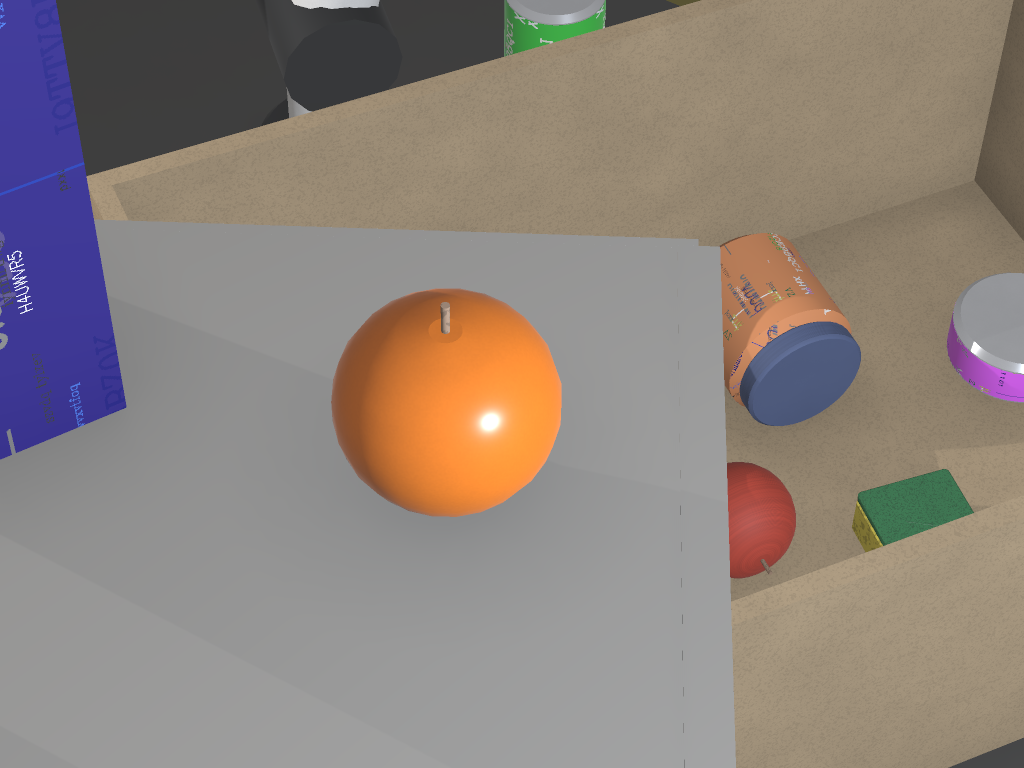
Prompt: camera to the surface at (x=921, y=299) distance pls
Say it as you would aloud.
Response: one hundred fifty-two centimetres

Prompt: Which is further into the scene, the surface at (x=222, y=583) or the jar at (x=781, y=333)?
Response: the jar at (x=781, y=333)

Prompt: Please tell me the depth of the surface at (x=227, y=702) as seen from the camera. Say it as you would aloud.
Response: sixty-four centimetres

Prompt: How far does the surface at (x=168, y=685) lie from the point of view of this shot? Say it as you would aloud.
Response: sixty-four centimetres

Prompt: How far apart, point to point, are the jar at (x=781, y=333) and the surface at (x=921, y=299)? Say it as you would aloud.
Response: sixteen centimetres

Prompt: How far back from the lens is the surface at (x=590, y=198)? Say it as you would aloud.
Response: one hundred forty-four centimetres

